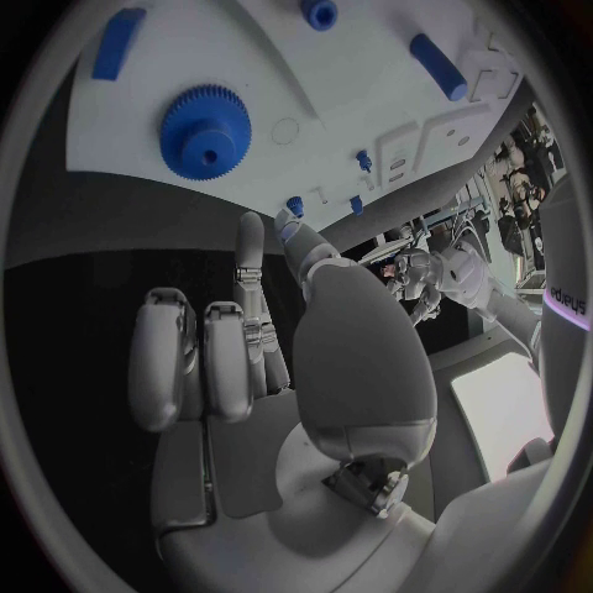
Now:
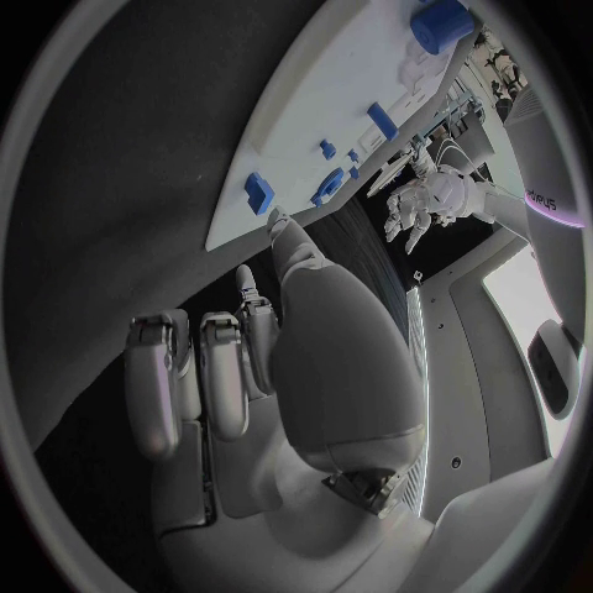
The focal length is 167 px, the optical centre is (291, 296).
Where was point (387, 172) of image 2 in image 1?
[381, 248]
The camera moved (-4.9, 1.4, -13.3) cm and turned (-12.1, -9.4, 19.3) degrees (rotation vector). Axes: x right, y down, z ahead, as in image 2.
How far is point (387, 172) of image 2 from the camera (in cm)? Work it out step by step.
Same point in image 1: (381, 248)
Lens distortion: too large to triangulate
Depth by eye ~ 130.6 cm
